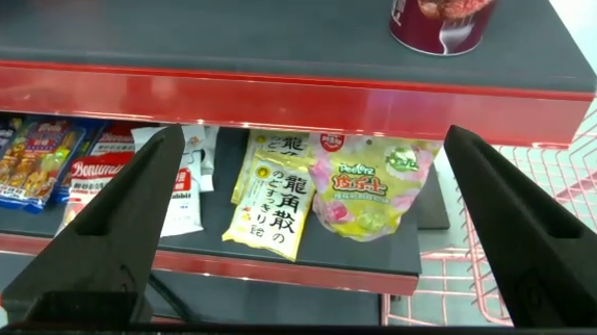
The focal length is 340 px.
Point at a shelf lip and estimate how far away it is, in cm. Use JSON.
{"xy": [266, 96], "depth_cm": 24.2}
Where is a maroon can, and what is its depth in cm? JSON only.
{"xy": [449, 2], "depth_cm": 20.8}
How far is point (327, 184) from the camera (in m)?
0.530
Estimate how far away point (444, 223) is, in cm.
105.5
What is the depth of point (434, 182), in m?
1.135
